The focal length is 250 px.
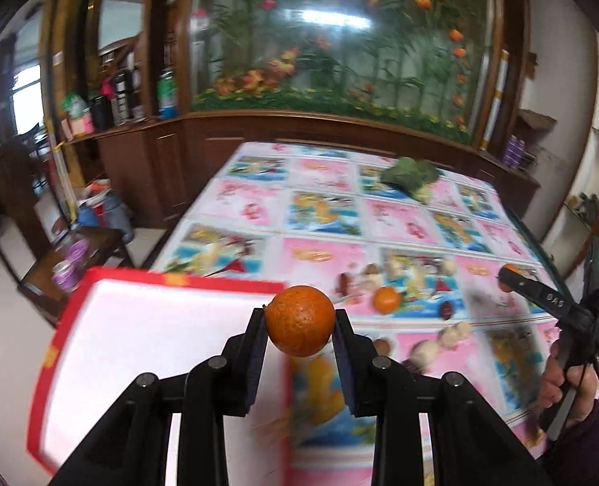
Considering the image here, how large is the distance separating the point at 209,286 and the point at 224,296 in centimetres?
2.0

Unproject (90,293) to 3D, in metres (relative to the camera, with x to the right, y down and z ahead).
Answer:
(-0.269, 0.061, 0.229)

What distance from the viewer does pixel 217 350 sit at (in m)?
0.21

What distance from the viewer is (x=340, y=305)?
284mm

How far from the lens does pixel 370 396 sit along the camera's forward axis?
0.06 m

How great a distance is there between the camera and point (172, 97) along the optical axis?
1090 millimetres

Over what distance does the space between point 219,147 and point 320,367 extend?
1.37 m

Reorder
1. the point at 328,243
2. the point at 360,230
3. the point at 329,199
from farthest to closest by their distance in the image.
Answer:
the point at 329,199, the point at 360,230, the point at 328,243

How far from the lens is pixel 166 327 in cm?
22.1

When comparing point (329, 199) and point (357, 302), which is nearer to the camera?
point (357, 302)

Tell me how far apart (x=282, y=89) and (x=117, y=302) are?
1.31 metres

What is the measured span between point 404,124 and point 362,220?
1.14m

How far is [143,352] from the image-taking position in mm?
193

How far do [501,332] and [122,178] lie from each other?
1841 millimetres

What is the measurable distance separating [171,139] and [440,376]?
154.5 cm

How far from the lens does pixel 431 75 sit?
3.433ft

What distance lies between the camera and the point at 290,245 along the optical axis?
0.36 metres

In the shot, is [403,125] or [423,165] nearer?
[423,165]

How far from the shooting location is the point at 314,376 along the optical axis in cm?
21.5

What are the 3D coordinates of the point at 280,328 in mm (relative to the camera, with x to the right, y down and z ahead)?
(-8, 36, 99)

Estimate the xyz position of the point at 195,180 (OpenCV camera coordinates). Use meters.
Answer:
(-0.670, -0.406, 1.465)

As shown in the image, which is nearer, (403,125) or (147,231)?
(403,125)

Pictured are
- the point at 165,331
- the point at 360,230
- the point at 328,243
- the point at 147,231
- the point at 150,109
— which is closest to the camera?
the point at 165,331
